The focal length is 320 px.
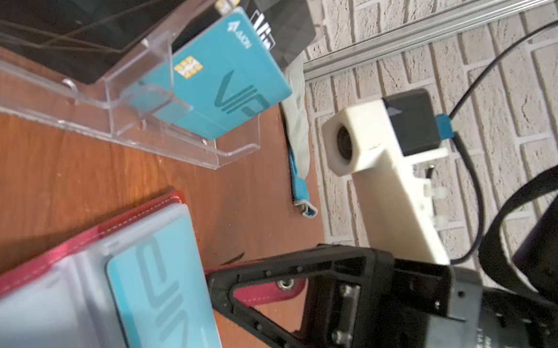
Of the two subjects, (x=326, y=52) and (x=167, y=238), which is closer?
(x=167, y=238)

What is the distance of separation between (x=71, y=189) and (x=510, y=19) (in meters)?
0.850

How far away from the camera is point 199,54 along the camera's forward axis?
11.9 cm

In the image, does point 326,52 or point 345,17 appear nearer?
point 345,17

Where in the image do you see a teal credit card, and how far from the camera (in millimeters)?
(165,316), 108 millimeters

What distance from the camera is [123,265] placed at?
9.6 cm

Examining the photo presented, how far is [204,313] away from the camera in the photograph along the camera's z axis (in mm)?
135

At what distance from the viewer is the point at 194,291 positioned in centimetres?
13.2

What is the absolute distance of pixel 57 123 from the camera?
89 mm

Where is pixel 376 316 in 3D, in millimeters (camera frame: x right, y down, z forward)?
(43, 63, 156)

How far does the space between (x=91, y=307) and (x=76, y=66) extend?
0.231 feet

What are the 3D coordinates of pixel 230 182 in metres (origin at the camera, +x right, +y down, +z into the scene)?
(-0.036, 0.006, 0.226)

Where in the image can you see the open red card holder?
(50, 262)

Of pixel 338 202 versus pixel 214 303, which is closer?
pixel 214 303

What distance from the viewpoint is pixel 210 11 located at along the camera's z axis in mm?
110

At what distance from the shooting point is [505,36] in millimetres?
743

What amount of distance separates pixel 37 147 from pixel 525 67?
2.695 feet

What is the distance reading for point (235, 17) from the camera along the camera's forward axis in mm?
112

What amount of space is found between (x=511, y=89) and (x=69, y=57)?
786 millimetres
